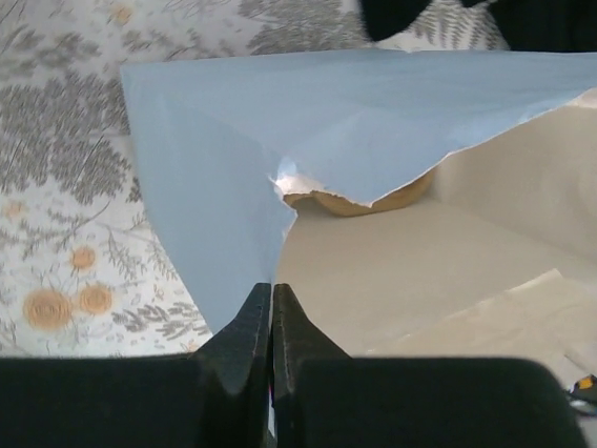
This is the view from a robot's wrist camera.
Tell me how far into the scene pixel (115, 61) sits, measured from the camera. (in inches)
=> 14.3
Tell me how far into the scene pixel (454, 396) sits, measured from the camera. (in inches)
=> 1.3
Tell me how far into the scene pixel (132, 311) sits, measured from the camera. (in inches)
=> 16.0
Tell me how far into the scene pixel (516, 212) sits, measured from the camera. (in inches)
=> 11.1
Tell me how far into the scene pixel (534, 209) sits, measured from the camera. (in inches)
=> 10.6
Tell me how far into the scene pixel (85, 251) sits, measured from the camera. (in inches)
=> 15.2
How far back from the lens is pixel (125, 269)? (in inches)
=> 15.7
